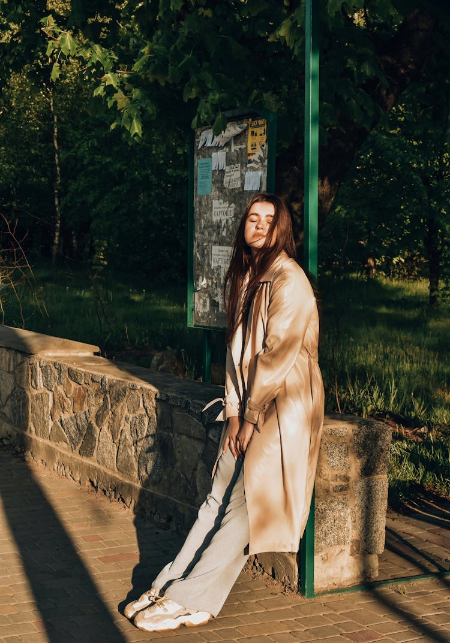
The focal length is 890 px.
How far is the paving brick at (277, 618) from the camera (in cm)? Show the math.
Edges: (252, 617), (303, 613)
True size ≈ 24.9 cm
Apparent size = √((303 - 252)² + (617 - 613)²) = 51 px
Depth = focal length × true size / apparent size = 890 × 24.9 / 51 = 434.5 cm
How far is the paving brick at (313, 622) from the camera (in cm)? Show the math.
Edges: (298, 624), (331, 620)
True size ≈ 15.7 cm
Apparent size = √((331 - 298)² + (624 - 620)²) = 33 px
Depth = focal length × true size / apparent size = 890 × 15.7 / 33 = 423.4 cm
